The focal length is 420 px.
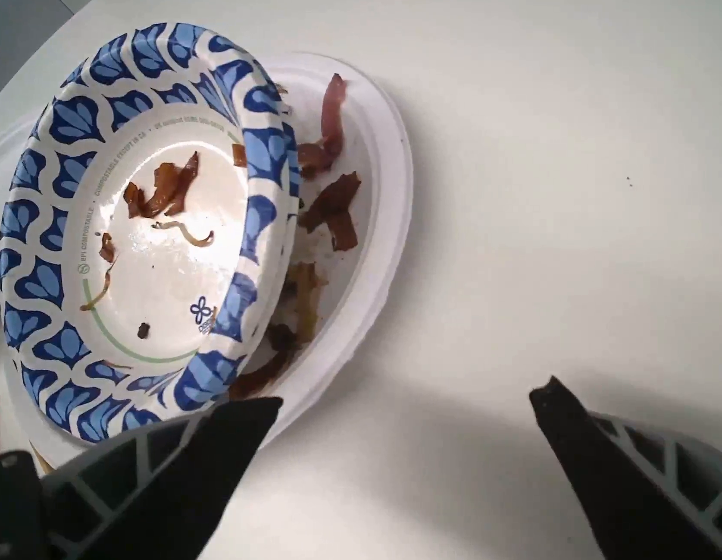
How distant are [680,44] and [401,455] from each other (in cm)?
26.2

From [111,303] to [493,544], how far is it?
21.4 cm

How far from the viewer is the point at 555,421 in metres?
0.09

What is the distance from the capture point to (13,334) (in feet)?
0.63

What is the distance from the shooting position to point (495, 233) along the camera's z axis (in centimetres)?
18.2

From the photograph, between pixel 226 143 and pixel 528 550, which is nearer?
pixel 528 550

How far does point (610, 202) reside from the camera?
171 millimetres

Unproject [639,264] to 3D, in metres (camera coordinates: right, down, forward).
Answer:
(0.112, -0.007, 0.155)

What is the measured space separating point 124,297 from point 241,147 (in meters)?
0.10

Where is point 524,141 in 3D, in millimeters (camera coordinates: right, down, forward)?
(80, -70, 199)

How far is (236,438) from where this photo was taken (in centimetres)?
9.6

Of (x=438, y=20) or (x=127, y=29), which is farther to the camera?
(x=127, y=29)

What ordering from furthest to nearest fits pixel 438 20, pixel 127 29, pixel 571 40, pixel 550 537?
pixel 127 29, pixel 438 20, pixel 571 40, pixel 550 537

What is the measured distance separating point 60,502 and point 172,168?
183 mm

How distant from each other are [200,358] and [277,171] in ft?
0.22

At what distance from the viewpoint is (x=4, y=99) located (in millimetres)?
491

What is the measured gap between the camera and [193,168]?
209 millimetres

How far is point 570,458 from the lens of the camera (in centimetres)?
8.6

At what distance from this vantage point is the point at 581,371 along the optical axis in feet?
0.48

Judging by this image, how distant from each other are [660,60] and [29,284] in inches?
13.93

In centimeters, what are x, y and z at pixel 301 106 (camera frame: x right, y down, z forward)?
(-3.7, -10.5, 25.3)

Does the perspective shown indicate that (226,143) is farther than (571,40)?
No

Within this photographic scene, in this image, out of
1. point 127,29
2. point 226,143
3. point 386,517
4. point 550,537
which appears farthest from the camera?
point 127,29
